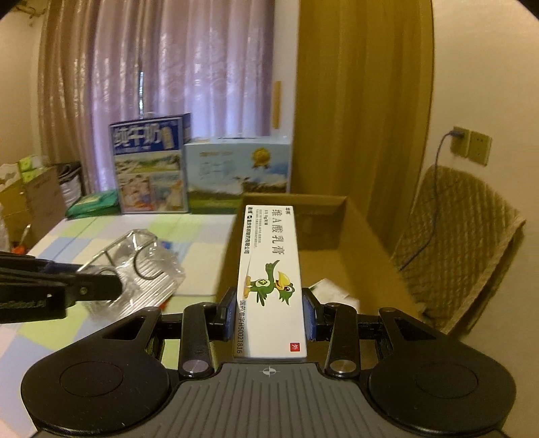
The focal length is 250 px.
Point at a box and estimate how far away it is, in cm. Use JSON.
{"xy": [270, 327], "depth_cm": 11.5}
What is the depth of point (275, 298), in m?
0.127
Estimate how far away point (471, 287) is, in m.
0.476
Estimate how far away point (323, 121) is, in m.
0.711
